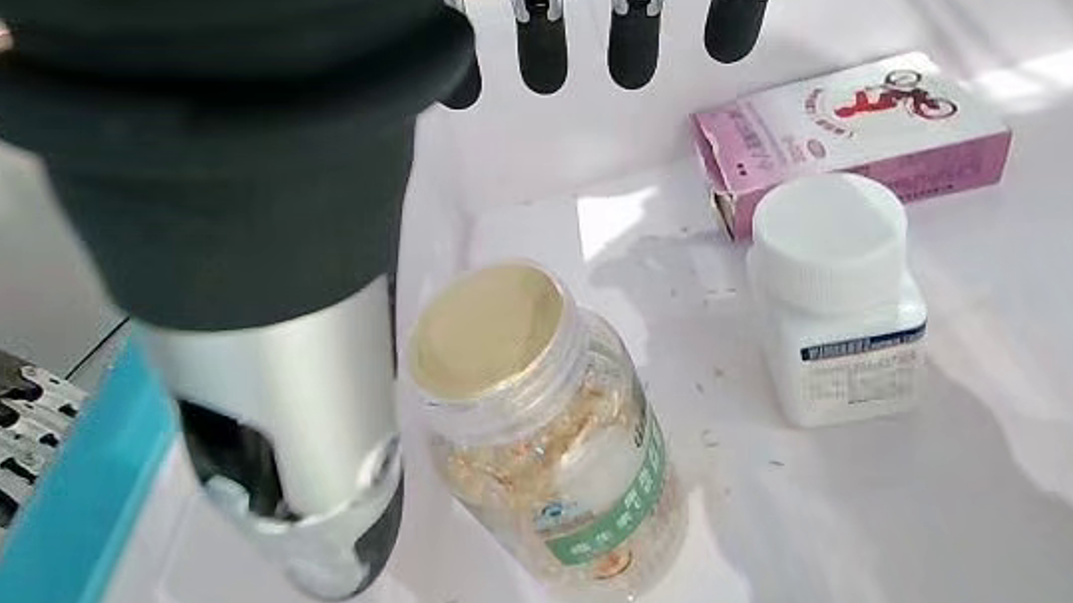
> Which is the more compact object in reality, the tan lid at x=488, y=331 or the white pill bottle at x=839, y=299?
The tan lid.
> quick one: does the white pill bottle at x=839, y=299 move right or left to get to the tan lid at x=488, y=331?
Left.
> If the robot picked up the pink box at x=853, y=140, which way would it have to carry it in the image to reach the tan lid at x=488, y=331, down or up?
Down.
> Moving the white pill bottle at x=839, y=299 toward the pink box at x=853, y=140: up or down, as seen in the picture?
Up.
